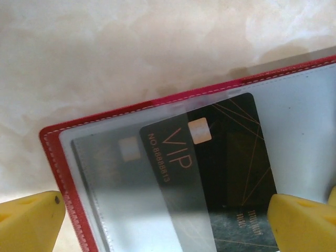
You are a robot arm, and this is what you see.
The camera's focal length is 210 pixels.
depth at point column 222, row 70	3.9 in
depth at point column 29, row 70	3.9 in
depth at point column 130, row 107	4.1 in
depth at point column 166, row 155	4.1 in
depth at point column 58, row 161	4.2 in
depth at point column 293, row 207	3.1 in
